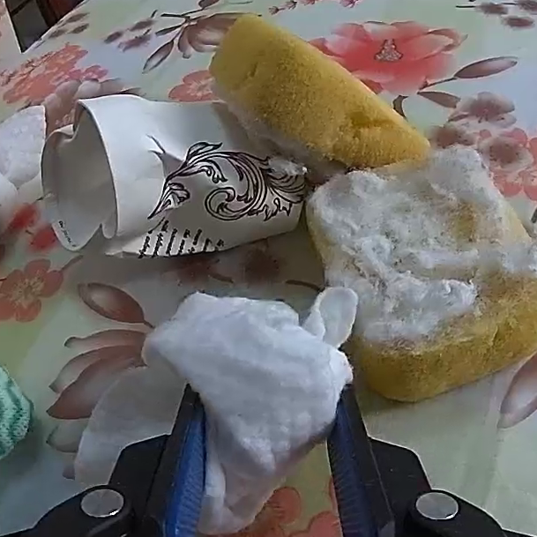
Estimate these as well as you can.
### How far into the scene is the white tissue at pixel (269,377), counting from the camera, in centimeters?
10.5 cm.

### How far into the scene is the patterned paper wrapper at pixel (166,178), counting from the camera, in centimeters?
15.3 cm.

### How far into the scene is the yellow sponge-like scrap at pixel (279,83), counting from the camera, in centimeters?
14.0 cm.

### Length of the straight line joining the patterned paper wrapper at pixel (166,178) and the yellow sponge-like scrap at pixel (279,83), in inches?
1.6 in.

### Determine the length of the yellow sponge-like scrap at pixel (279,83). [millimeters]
62 mm.

